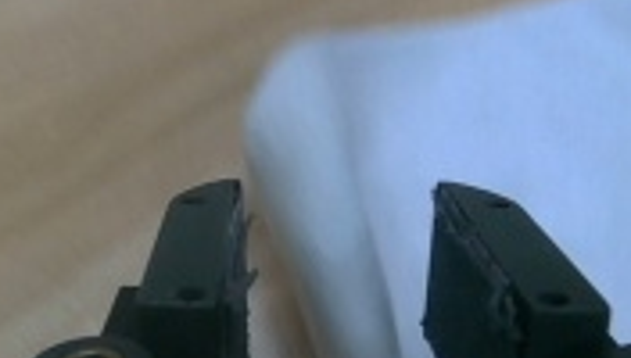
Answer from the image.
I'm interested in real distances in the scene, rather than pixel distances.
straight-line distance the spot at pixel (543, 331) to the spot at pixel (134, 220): 80 mm
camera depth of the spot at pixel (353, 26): 162 mm
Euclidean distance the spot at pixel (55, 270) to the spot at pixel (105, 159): 23 mm
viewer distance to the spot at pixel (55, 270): 129 mm
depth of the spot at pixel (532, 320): 77 mm
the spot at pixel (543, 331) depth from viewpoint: 77 mm
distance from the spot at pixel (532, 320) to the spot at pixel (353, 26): 97 mm
